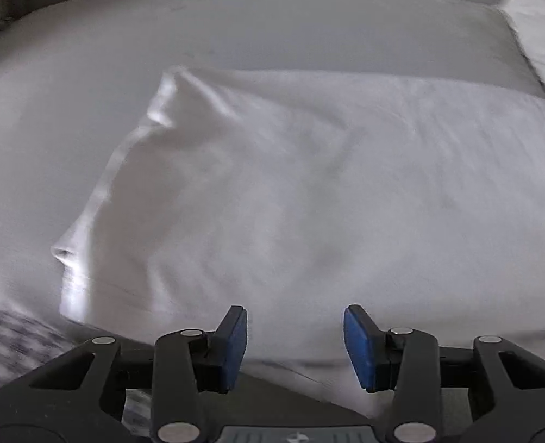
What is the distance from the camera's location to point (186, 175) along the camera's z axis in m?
0.254

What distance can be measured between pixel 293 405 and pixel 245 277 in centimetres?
7.0

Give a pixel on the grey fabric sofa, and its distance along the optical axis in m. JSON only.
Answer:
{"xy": [242, 21], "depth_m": 0.434}

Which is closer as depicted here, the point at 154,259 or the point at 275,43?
the point at 154,259

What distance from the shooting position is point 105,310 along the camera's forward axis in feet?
0.612

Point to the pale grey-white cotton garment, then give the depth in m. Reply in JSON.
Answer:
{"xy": [351, 206], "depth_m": 0.238}

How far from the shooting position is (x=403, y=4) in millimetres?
477

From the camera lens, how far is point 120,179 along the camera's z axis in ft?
0.799

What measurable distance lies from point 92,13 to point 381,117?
454mm

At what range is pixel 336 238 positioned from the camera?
22.1 centimetres

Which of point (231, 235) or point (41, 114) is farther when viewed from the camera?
point (41, 114)

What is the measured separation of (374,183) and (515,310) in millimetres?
118

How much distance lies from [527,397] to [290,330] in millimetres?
133

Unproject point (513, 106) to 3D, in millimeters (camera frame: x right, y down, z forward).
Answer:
(228, -110, 324)

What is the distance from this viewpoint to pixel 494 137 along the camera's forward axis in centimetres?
29.2

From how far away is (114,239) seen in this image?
212 millimetres

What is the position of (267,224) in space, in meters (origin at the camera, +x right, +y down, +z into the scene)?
(-0.003, 0.002, 0.227)

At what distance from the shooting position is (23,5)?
1.912 ft
